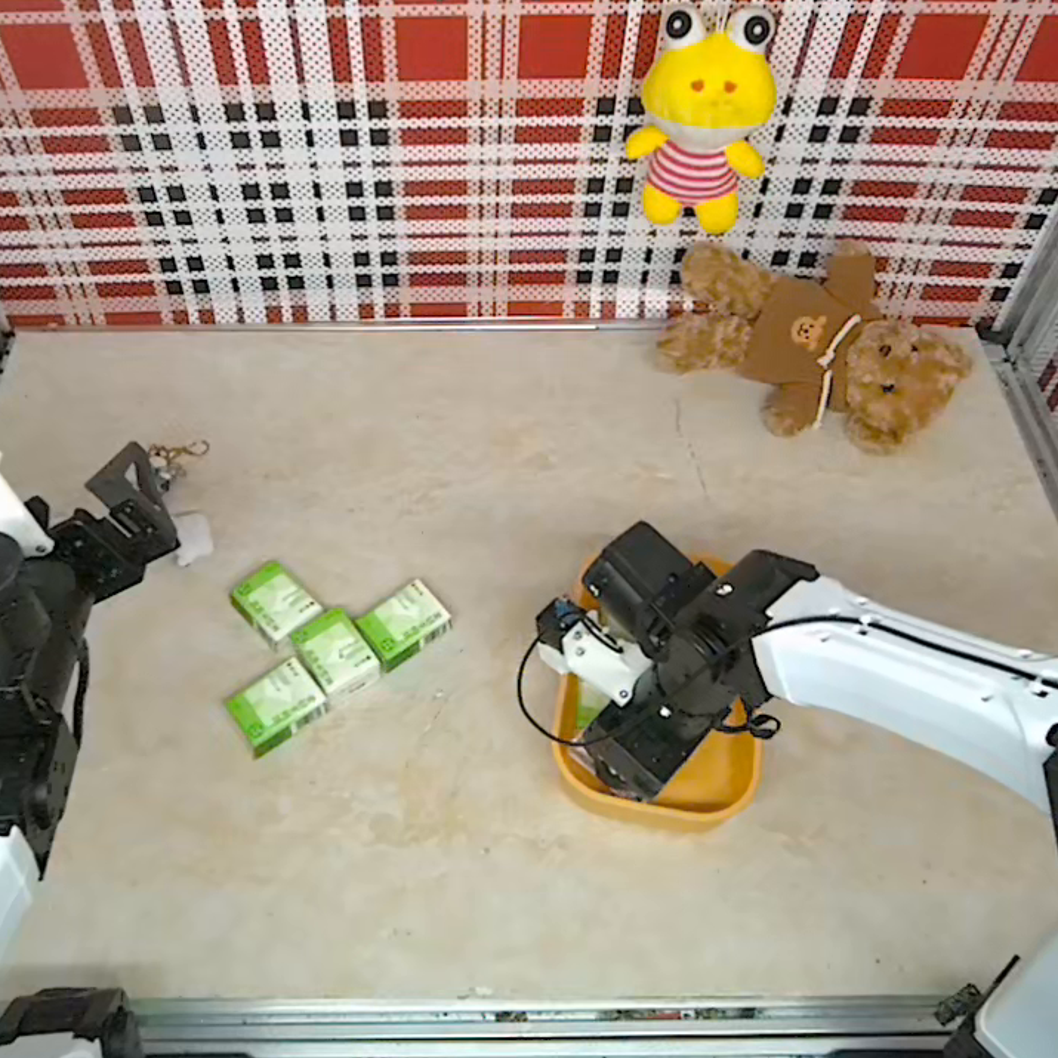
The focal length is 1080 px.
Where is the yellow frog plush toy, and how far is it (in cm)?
(696, 153), 99.9 cm
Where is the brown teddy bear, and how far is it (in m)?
(823, 349), 1.112 m
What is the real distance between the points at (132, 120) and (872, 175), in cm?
75.8
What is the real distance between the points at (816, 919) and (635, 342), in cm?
66.0
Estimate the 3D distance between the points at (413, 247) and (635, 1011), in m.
0.78
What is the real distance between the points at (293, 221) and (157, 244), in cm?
15.8
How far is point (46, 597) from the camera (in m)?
0.65
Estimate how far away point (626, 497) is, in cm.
110.5
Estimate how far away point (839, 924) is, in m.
0.84
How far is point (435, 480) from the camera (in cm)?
111.3
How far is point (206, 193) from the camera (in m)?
1.15
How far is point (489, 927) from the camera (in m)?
0.84
